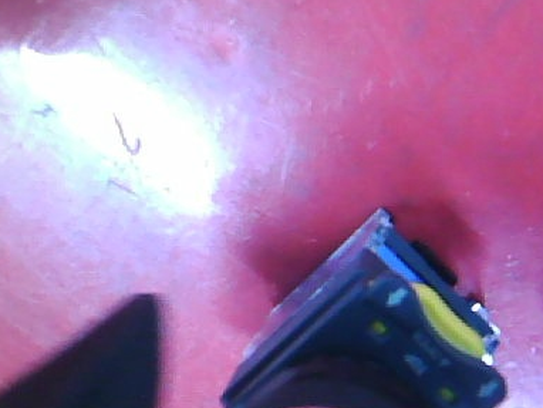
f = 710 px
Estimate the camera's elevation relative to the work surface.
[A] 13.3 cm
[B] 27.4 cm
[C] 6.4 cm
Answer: A
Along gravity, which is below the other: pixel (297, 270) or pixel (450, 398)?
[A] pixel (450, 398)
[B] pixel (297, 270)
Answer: B
